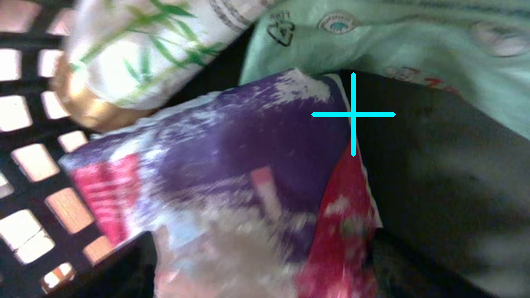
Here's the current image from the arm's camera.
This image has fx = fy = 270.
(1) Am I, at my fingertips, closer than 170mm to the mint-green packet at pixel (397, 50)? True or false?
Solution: True
